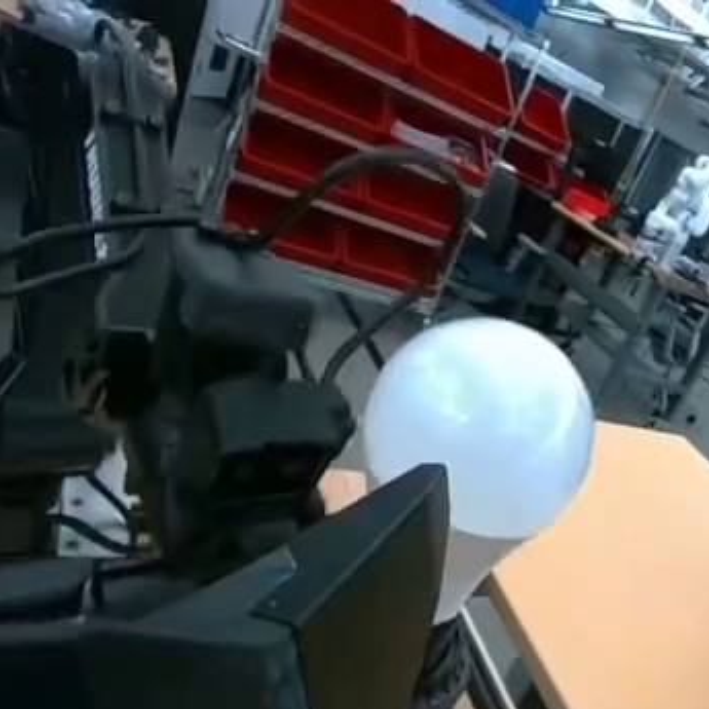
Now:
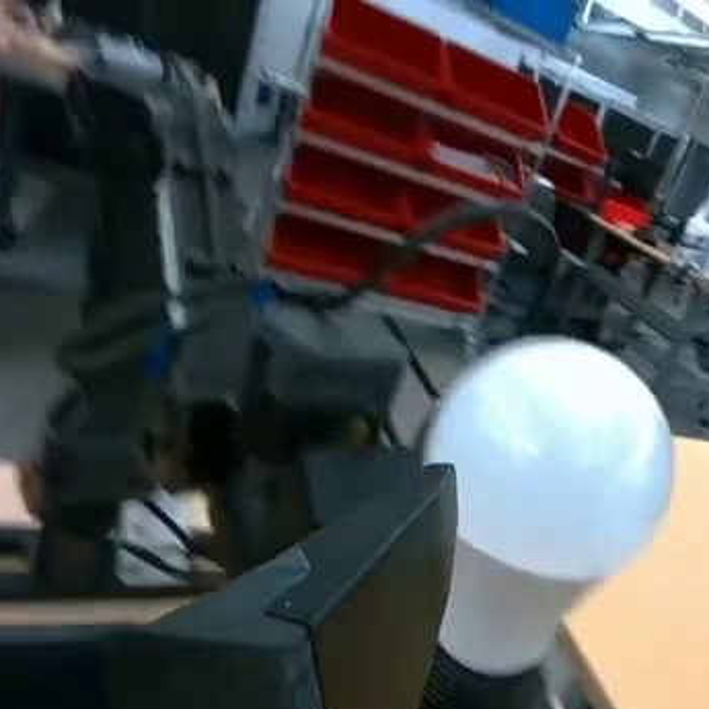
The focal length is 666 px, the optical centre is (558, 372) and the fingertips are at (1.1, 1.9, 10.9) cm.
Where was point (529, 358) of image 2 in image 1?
[465, 333]
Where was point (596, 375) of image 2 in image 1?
[527, 352]
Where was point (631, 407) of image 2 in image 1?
[557, 385]
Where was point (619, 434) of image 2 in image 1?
[544, 408]
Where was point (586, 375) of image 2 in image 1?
[517, 352]
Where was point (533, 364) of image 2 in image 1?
[469, 339]
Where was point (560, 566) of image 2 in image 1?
[493, 528]
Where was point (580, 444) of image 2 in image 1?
[507, 416]
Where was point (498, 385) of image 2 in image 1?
[435, 357]
